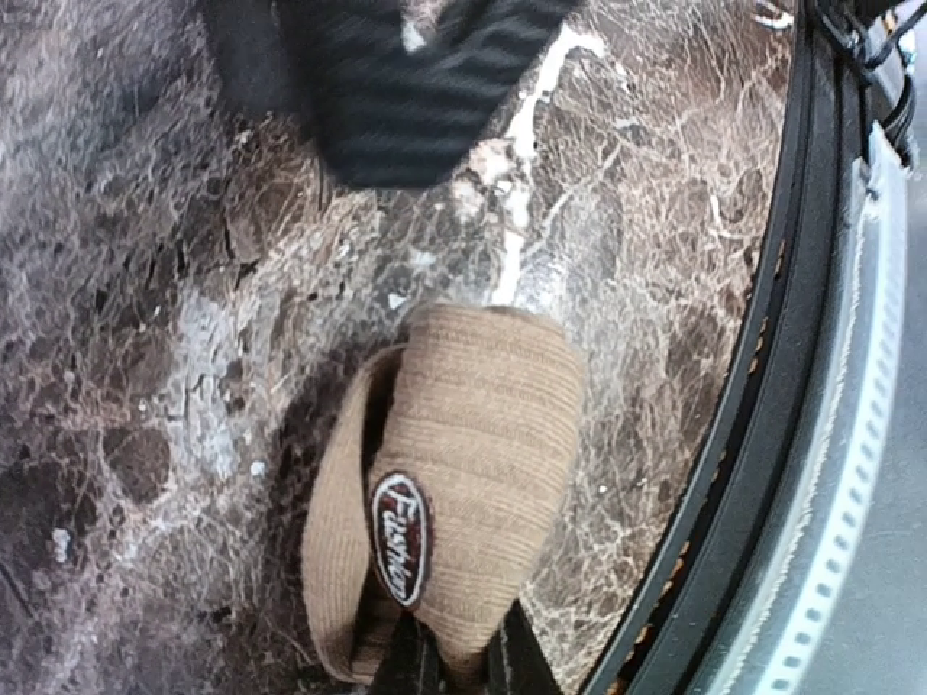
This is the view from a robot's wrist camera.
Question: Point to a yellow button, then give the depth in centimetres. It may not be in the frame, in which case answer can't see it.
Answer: can't see it

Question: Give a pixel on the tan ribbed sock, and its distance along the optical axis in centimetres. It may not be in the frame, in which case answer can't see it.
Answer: (478,464), 7.6 centimetres

